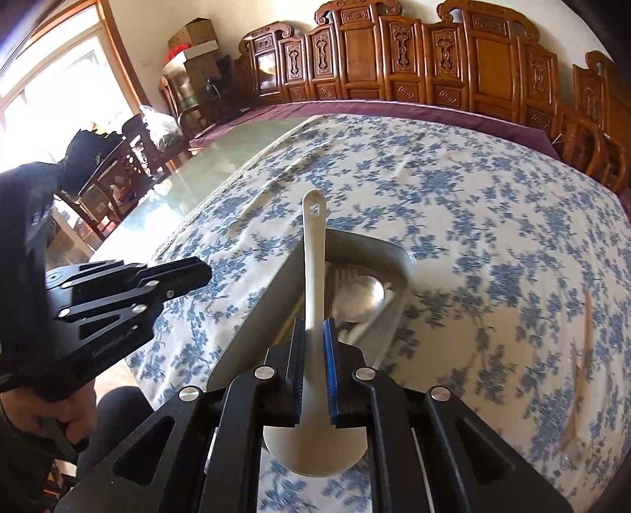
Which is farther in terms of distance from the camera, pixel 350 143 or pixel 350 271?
pixel 350 143

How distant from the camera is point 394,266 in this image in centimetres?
24.1

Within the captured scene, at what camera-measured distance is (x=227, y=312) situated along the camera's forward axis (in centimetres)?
28.6

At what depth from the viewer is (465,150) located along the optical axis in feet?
1.309

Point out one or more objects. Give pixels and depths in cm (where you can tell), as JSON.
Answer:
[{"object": "grey metal tray", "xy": [260, 316], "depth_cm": 22.6}, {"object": "small white spoon", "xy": [574, 450]}, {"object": "metal spoon", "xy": [361, 294], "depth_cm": 23.7}, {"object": "white ladle", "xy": [314, 253]}]

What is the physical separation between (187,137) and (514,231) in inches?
73.33

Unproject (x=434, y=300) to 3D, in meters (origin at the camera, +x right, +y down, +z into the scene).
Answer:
(0.128, 0.037, 0.234)

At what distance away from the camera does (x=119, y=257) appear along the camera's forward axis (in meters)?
0.466

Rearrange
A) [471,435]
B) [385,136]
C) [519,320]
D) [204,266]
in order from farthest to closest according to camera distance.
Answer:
[385,136] → [519,320] → [204,266] → [471,435]

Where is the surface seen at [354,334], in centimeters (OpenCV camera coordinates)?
(3.9, 6.6, 22.6)

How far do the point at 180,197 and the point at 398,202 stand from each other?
0.525m

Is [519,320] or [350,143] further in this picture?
[350,143]

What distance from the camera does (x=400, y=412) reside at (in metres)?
0.060

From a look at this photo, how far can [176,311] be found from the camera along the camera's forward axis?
12.08 inches

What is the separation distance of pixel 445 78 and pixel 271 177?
1.059m

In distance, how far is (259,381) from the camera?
75 millimetres

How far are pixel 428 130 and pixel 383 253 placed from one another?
45.2 cm

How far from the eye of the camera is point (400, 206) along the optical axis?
1.088ft
